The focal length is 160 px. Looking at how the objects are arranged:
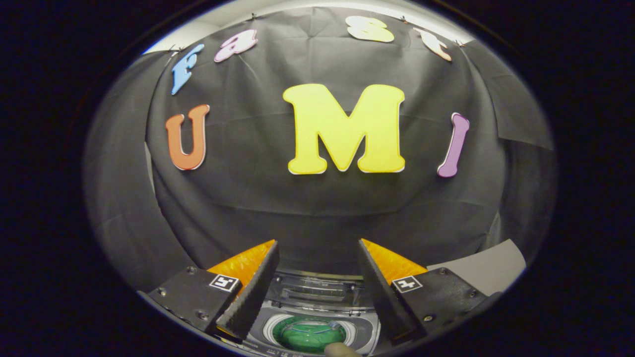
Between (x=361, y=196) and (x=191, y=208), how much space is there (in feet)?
2.500

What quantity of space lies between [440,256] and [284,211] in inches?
34.89

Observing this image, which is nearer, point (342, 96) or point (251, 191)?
point (342, 96)

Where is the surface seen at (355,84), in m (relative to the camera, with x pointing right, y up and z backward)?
(0.101, 0.344, -0.391)

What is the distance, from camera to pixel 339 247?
63.0 cm

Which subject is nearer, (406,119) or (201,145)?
(406,119)

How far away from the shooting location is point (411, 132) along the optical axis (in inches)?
17.33

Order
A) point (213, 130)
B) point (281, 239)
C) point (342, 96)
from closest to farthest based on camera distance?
point (342, 96) < point (213, 130) < point (281, 239)

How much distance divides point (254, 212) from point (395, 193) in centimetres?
52.6

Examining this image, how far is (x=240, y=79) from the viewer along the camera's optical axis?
15.31 inches

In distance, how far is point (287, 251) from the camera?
0.654 meters

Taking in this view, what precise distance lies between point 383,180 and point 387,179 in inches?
0.59

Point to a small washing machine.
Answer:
[317, 297]

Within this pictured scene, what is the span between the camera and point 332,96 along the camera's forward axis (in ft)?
1.332

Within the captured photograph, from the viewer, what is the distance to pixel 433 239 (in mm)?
618

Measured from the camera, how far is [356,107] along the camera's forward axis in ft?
1.359

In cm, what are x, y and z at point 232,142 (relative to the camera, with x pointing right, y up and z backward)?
(-30.2, 16.5, -47.7)

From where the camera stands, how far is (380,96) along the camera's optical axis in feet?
1.305
